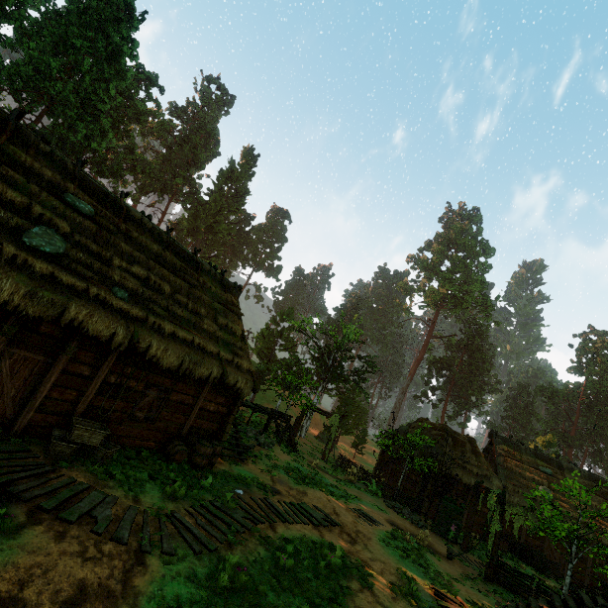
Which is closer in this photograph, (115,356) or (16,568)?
(16,568)

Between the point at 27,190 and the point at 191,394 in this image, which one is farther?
the point at 191,394

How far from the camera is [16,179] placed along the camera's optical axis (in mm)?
8579

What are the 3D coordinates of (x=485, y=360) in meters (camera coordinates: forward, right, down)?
(58.74, 33.26, 10.35)

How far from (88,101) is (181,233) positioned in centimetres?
2206

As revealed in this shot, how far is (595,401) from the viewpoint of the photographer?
182 ft

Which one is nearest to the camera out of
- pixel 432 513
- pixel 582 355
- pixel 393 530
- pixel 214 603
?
pixel 214 603

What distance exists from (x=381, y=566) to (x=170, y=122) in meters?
62.4

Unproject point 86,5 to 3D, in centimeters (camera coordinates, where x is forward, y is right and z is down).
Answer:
(2672, -1877, -2579)

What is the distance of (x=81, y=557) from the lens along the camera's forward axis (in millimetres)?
5381

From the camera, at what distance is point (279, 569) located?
7.71 meters

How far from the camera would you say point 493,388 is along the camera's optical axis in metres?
63.1

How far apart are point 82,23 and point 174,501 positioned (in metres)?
38.3

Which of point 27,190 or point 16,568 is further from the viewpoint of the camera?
point 27,190

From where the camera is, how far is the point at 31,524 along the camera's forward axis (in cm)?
556

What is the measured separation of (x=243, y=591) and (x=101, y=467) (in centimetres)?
462

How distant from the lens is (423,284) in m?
66.2

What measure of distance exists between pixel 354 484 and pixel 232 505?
14769 millimetres

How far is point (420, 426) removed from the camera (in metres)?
26.6

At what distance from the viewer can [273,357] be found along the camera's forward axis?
4687cm

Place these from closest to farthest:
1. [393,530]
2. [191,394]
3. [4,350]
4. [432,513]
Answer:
[4,350] → [191,394] → [393,530] → [432,513]

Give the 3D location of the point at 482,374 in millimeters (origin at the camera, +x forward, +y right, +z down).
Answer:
(59806, 33295, 13123)

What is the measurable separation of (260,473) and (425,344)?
186 ft
